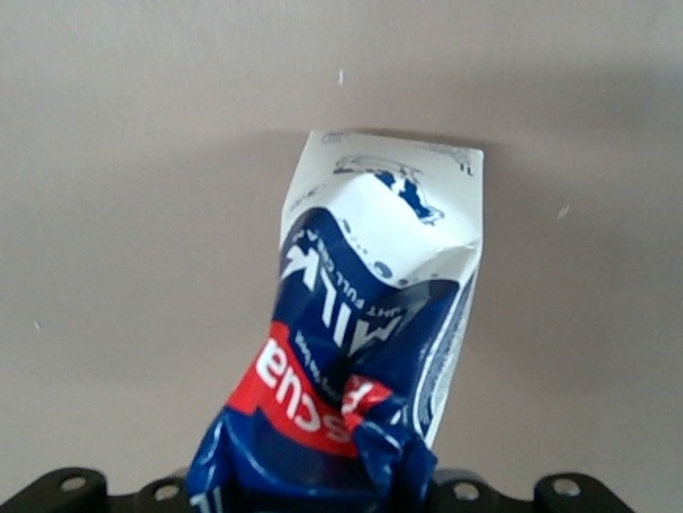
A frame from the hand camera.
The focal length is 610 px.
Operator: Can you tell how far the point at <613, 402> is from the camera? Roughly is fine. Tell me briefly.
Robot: Somewhere near 34 cm.
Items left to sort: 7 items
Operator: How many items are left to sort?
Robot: 7 items
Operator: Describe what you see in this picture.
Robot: A crumpled blue, white and red milk carton is in front of a plain grey-beige surface, with black gripper parts along the bottom edge.
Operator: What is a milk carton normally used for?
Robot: It is used for storing and pouring milk.
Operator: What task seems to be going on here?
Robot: Picking up or handling a crumpled milk carton
